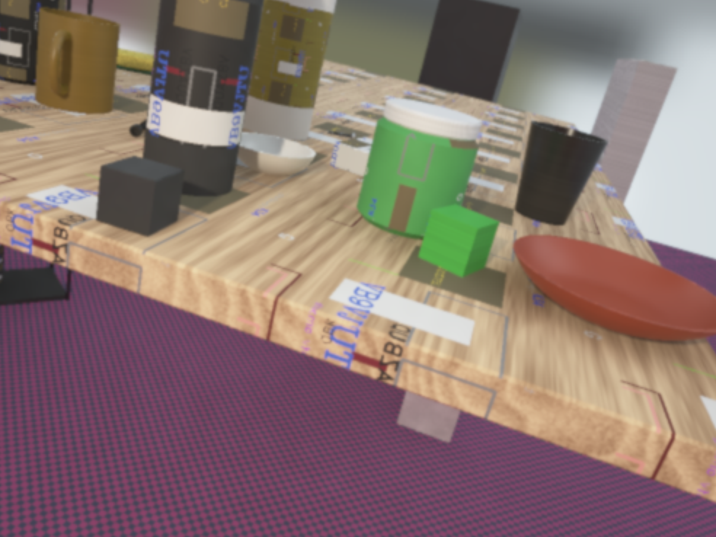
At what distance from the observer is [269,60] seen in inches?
28.33

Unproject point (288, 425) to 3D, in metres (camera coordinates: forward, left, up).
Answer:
(1.728, 0.192, -0.431)

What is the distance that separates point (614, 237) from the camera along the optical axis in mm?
676

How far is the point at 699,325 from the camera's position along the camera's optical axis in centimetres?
44.4

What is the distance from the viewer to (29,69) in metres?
0.70

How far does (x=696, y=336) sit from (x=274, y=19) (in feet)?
1.79

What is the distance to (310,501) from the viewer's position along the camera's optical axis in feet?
4.90

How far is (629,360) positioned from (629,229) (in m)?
0.38

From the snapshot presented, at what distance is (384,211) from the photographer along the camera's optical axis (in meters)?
0.51

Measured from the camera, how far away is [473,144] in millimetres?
501

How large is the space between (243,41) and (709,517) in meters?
1.93

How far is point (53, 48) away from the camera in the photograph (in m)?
0.58

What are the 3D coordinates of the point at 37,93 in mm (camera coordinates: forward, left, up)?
(643, 342, 186)

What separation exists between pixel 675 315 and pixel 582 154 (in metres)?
0.22

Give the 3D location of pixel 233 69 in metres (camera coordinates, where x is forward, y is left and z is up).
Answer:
(0.458, 0.094, 0.150)

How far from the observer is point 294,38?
70.8 cm

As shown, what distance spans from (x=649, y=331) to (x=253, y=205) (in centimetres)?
29.8
